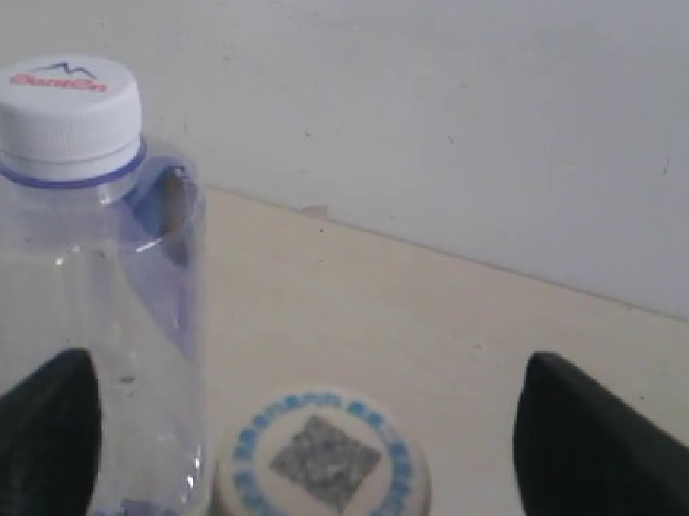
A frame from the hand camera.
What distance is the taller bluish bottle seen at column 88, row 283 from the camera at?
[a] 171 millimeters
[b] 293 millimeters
[a]
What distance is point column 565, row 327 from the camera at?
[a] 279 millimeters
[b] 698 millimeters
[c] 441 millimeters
[c]
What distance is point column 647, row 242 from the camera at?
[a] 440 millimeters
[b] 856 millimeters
[a]
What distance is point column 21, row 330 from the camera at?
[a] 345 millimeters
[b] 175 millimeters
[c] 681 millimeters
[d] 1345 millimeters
[b]
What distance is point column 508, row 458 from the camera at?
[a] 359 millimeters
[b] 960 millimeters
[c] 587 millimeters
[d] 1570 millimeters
[a]
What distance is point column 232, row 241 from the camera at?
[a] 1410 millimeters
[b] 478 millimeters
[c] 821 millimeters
[b]
